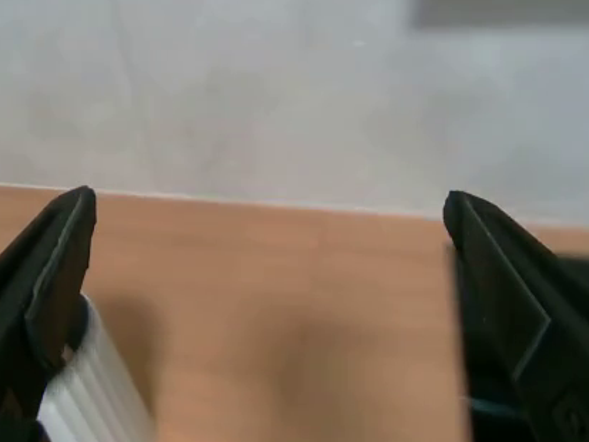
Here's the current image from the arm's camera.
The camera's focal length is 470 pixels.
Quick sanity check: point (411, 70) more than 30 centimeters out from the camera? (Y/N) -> Y.
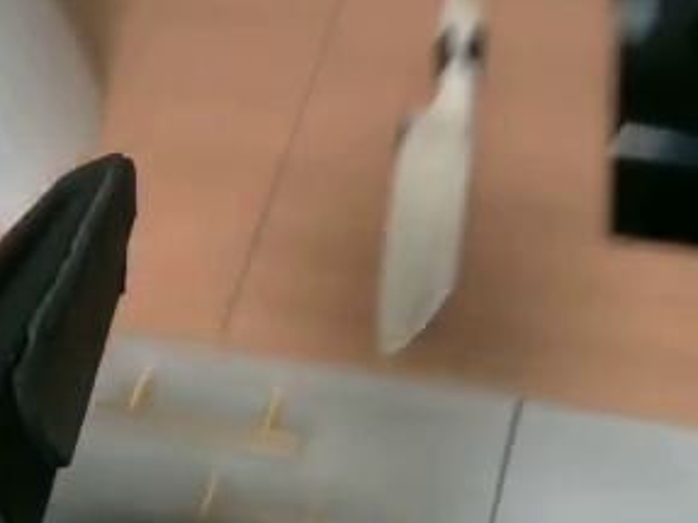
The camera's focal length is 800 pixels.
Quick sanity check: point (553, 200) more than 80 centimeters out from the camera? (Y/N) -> N.
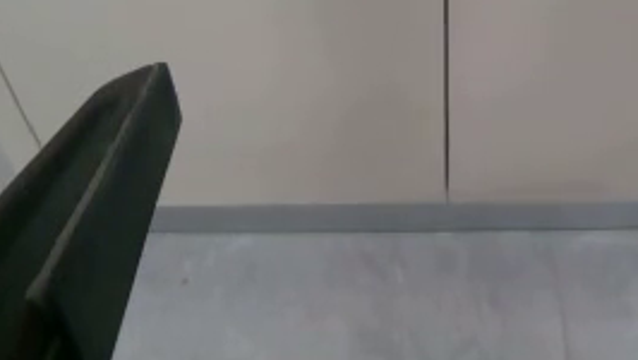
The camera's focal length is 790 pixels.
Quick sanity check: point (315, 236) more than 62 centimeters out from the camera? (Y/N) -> Y.
